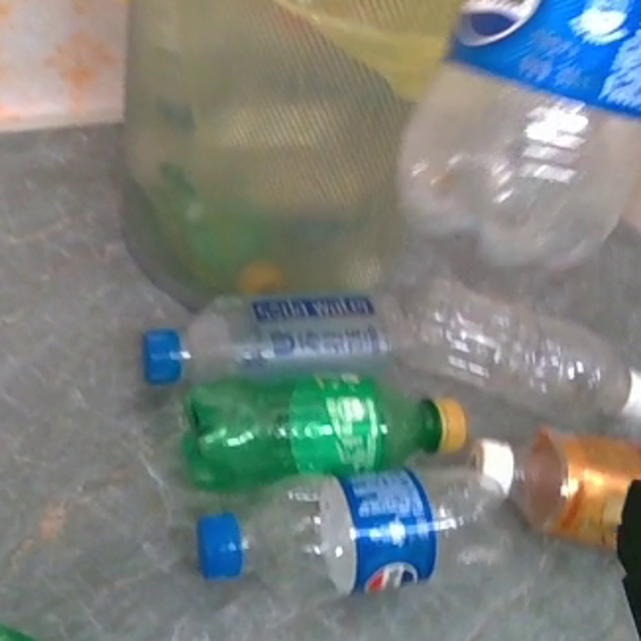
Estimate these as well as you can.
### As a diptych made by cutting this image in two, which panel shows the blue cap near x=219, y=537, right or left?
Left

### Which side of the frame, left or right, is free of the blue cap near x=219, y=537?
Right

